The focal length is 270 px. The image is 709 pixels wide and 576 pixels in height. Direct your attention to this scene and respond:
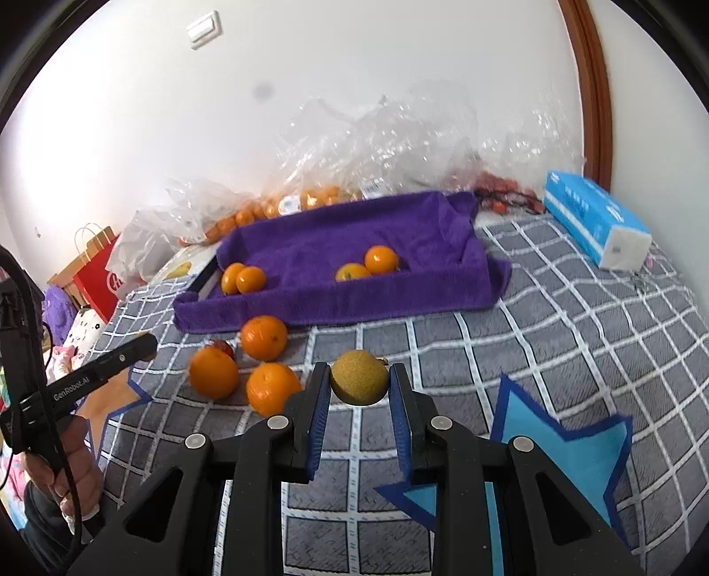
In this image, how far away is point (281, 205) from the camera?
0.488 metres

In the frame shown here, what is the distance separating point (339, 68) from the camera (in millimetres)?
378

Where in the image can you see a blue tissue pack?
(594, 221)

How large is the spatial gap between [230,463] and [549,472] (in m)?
0.088

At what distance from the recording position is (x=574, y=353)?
151 millimetres

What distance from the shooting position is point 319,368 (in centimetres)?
11.0

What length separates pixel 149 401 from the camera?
7.87 inches

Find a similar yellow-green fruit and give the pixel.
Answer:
(360, 384)

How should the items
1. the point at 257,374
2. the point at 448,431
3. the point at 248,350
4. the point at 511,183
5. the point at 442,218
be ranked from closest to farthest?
1. the point at 448,431
2. the point at 257,374
3. the point at 248,350
4. the point at 442,218
5. the point at 511,183

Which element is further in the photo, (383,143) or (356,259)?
(383,143)

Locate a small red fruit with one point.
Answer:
[223, 348]

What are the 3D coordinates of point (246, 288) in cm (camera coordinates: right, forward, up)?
(-12.7, 28.8, 1.5)

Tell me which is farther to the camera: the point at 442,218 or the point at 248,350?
the point at 442,218

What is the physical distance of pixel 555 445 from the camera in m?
0.114

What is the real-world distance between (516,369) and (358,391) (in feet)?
0.404

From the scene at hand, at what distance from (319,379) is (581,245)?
0.320m

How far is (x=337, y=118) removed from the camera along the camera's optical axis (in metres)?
0.397

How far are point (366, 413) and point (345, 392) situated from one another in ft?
0.229

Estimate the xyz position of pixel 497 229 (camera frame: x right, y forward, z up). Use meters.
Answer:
(0.175, 0.309, 0.092)

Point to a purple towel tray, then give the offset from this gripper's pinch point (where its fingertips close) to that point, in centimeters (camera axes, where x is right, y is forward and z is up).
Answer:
(309, 310), offset (-4.5, 10.8, 2.9)

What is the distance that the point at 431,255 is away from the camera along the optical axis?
292 mm
